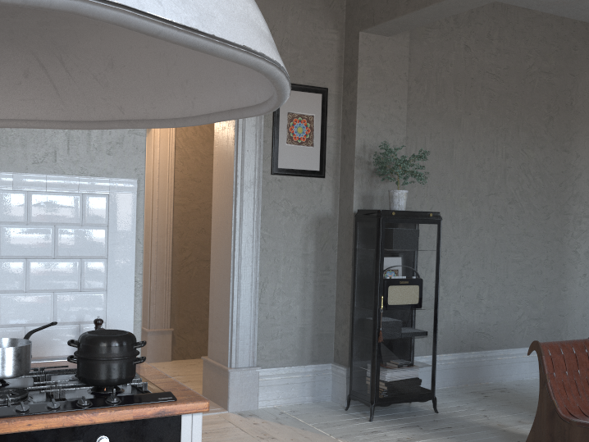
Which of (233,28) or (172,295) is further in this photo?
(172,295)

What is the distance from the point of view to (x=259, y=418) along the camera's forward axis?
4967 mm

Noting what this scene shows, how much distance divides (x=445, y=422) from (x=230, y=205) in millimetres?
2134

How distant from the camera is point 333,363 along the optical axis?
18.1 ft

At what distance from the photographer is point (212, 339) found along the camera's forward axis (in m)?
5.40

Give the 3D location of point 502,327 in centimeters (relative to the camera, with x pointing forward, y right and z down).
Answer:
(645, 184, 95)

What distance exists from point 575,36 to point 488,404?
11.6 ft

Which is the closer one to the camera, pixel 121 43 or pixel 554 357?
pixel 121 43

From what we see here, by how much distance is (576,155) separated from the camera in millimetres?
6871

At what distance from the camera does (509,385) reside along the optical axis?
6.31m

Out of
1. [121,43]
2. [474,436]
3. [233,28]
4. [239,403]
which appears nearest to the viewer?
[233,28]

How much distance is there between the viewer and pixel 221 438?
177 inches

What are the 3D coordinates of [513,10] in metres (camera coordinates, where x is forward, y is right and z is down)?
(6.43, 1.91, -1.84)

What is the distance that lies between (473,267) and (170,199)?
2815mm

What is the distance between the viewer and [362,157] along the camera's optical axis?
5433 millimetres

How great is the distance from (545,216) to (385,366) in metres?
2.56

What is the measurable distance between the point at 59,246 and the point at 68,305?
216 mm

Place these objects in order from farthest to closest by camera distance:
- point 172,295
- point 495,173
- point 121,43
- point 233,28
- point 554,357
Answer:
point 172,295, point 495,173, point 554,357, point 121,43, point 233,28

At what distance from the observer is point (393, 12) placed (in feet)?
16.5

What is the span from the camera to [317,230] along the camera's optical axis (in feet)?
18.0

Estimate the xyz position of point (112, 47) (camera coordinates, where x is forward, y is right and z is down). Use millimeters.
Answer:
(527, -132, -125)

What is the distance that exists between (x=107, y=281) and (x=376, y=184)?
3.16 m

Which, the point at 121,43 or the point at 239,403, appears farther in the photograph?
the point at 239,403
